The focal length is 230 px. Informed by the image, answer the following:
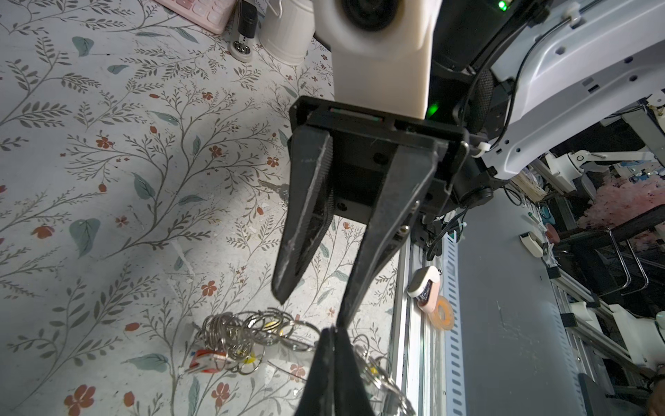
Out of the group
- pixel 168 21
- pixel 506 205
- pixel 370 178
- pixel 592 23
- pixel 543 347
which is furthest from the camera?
pixel 506 205

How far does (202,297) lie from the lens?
0.765 ft

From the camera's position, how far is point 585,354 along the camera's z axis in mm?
567

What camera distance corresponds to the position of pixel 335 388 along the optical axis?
6.7 centimetres

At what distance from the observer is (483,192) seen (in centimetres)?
37.0

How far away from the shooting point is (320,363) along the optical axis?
0.243 ft

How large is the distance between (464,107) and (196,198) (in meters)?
0.289

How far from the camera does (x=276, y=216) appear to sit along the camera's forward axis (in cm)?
31.2

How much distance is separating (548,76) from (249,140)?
0.337 metres

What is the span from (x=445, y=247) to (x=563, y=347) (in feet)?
1.232

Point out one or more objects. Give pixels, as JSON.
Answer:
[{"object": "rings", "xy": [244, 331]}]

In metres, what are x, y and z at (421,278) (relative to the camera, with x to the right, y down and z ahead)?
(0.140, 0.104, 0.369)

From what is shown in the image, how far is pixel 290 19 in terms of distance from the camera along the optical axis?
15.48 inches

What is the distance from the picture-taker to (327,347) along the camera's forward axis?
0.081 m

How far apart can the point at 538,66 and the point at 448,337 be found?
351 mm

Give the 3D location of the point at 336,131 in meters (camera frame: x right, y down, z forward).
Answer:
(0.002, -0.039, 0.128)

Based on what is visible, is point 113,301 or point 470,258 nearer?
point 113,301

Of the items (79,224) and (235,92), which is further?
(235,92)
